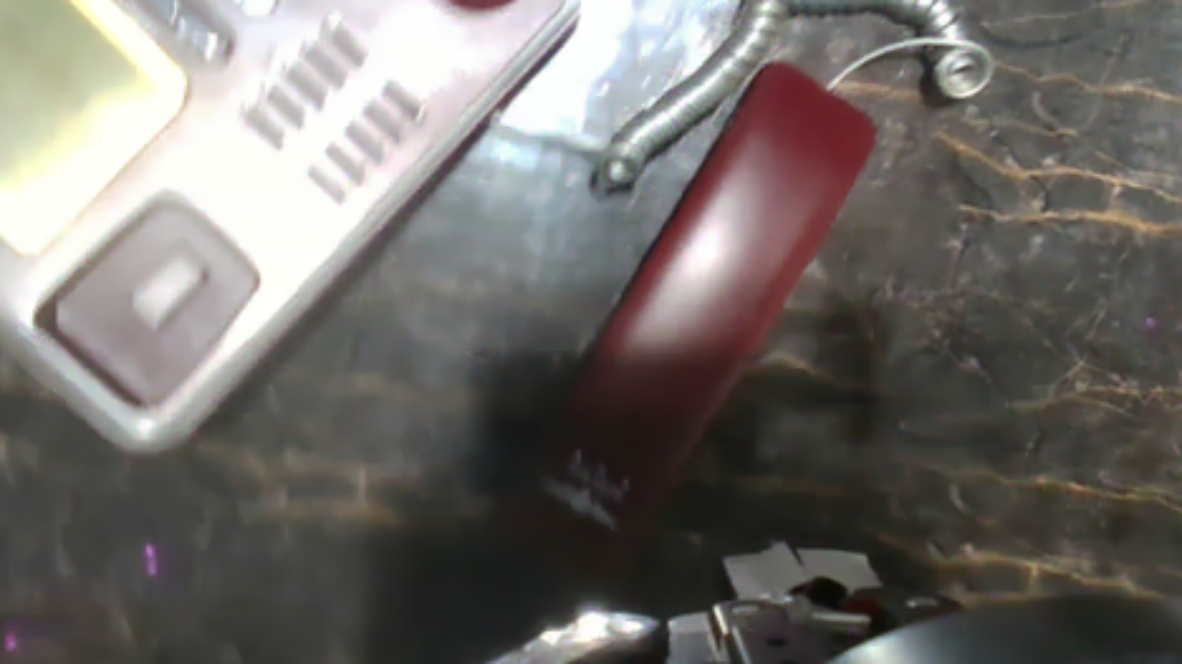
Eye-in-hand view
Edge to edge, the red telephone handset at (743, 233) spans 49 millimeters.
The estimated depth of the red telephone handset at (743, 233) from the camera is 386 millimeters.
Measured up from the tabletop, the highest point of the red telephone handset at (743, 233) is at 34 millimeters.
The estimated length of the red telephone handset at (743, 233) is 179 millimeters.
